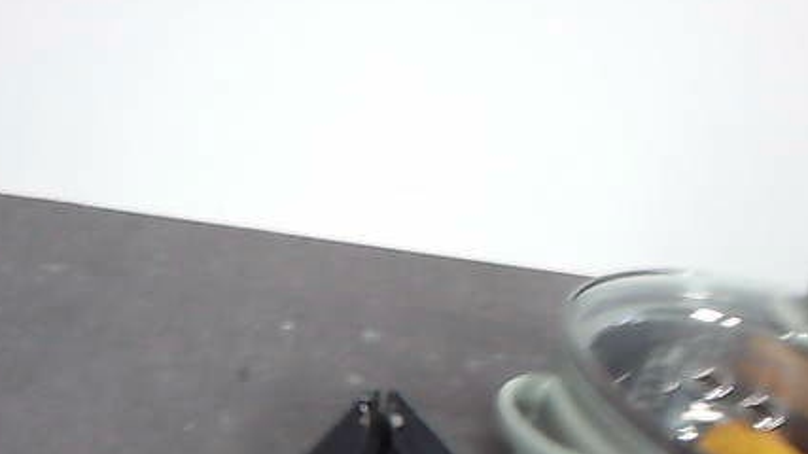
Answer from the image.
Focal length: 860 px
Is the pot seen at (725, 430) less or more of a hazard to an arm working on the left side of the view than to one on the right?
less

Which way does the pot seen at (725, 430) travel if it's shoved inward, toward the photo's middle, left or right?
left

